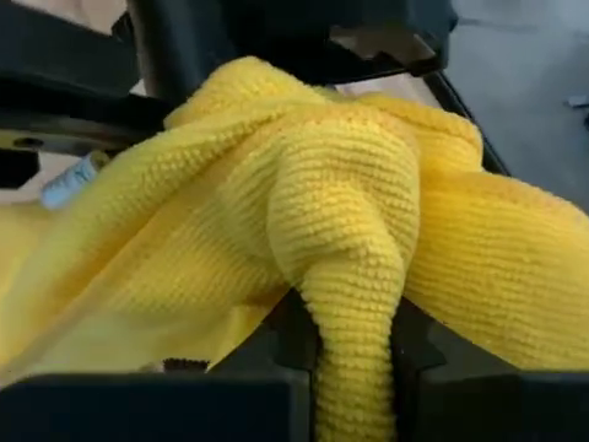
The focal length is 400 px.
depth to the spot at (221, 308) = 10.7 cm.
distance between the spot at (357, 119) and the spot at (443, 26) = 6.5 cm.
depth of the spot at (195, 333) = 11.2 cm.
